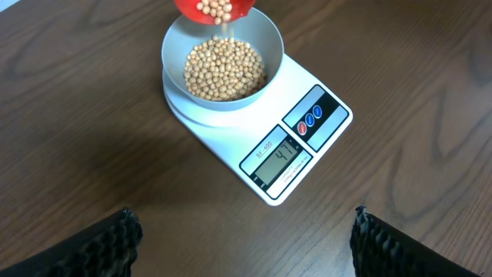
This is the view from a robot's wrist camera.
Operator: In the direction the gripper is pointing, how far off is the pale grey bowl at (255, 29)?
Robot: Looks like 233 mm.
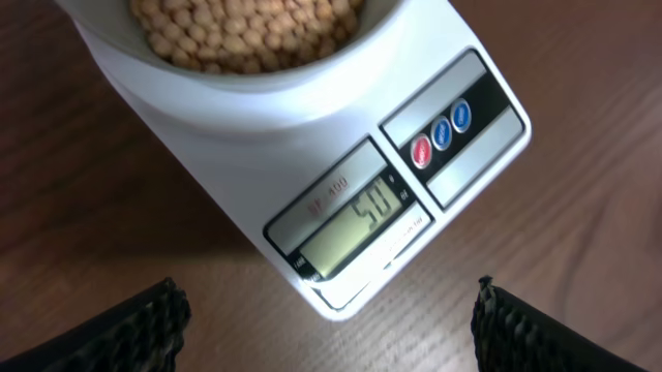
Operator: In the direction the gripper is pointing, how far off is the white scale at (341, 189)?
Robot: Looks like 71 mm.
